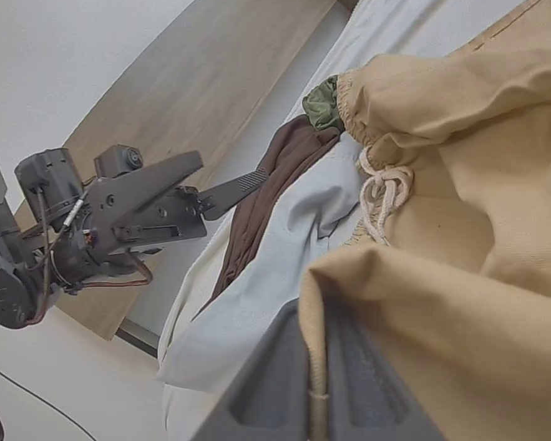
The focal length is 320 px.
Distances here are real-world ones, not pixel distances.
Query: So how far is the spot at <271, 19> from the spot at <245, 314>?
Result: 97.3 cm
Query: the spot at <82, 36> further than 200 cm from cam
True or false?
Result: false
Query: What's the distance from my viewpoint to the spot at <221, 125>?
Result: 90.8 cm
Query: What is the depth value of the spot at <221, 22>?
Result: 90.8 cm
